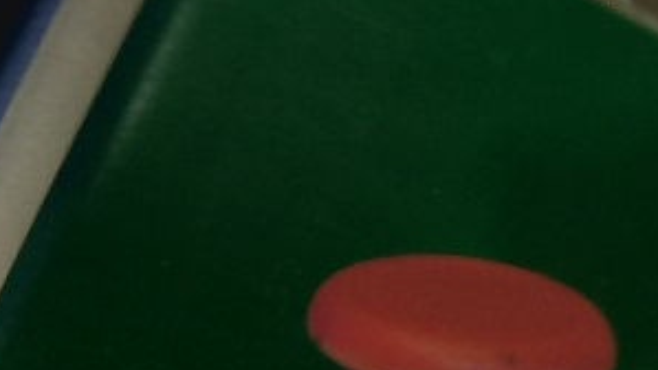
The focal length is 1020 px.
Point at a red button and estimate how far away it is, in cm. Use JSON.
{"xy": [463, 338], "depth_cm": 13.9}
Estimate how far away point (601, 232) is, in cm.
22.9
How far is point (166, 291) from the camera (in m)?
0.225
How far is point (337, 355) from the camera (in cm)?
14.4
